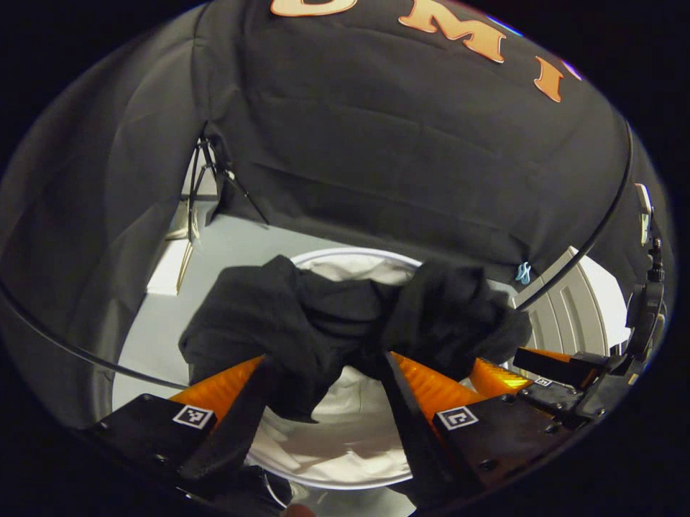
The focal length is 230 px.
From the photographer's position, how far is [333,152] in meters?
0.735

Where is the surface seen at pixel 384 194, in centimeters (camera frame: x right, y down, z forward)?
(15.7, -28.3, 85.3)

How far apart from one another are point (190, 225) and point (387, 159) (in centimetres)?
80.8

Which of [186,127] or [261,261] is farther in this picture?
[261,261]

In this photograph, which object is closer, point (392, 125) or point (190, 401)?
point (190, 401)

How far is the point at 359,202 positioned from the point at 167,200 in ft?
2.396

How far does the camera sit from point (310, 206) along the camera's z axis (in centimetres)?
92.8

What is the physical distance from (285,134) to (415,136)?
1.481 ft

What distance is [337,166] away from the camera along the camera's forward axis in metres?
0.777

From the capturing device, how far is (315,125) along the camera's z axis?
655 millimetres

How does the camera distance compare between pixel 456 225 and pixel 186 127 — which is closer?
pixel 186 127

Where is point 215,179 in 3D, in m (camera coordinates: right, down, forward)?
(-0.527, -0.372, 0.786)

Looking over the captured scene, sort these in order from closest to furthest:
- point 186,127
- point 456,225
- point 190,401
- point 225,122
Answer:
1. point 190,401
2. point 186,127
3. point 225,122
4. point 456,225

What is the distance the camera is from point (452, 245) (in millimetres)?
991

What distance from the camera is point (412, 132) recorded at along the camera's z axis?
64.6cm

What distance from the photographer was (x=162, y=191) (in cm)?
55.6

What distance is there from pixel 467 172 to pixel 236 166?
2.956ft

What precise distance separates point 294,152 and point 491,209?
0.819m

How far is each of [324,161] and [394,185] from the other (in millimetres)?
281

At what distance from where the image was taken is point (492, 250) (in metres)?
0.949

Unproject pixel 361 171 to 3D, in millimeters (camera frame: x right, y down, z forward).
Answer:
(63, -363, 787)

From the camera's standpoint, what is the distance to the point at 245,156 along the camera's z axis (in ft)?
2.477

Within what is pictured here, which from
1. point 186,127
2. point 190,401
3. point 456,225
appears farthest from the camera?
point 456,225
